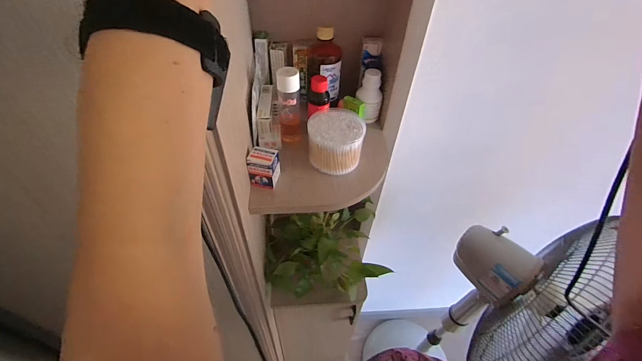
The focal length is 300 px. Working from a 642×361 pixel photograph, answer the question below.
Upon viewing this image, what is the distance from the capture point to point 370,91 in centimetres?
60.5

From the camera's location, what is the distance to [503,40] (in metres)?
0.796

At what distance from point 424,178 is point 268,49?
84.3 centimetres

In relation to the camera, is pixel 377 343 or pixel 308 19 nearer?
pixel 308 19

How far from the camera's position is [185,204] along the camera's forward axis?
16.8 cm

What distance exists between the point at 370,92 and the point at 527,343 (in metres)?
0.552

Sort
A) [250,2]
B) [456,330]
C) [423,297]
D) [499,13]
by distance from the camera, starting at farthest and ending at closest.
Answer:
[423,297], [456,330], [499,13], [250,2]

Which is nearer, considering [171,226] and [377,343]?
[171,226]

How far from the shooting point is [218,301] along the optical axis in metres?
0.807

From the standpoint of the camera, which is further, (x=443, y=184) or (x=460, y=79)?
(x=443, y=184)

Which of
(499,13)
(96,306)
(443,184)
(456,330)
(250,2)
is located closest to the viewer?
(96,306)

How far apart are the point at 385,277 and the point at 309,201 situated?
3.453ft

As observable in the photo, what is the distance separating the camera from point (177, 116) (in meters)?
0.157

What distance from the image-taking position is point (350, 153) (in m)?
0.520

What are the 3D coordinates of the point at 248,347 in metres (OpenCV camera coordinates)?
(-0.231, 0.531, 0.963)

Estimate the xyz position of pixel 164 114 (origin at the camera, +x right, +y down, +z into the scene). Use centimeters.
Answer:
(-7.8, -3.3, 15.0)

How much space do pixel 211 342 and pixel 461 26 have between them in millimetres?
1009

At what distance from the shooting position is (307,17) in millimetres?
658

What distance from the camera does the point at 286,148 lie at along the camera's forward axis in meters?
0.594

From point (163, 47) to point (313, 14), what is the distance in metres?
0.585

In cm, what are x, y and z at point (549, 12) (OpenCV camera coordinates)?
(49.1, -36.3, 65.2)

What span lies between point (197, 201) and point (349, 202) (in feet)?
1.185

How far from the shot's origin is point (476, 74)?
0.895 metres
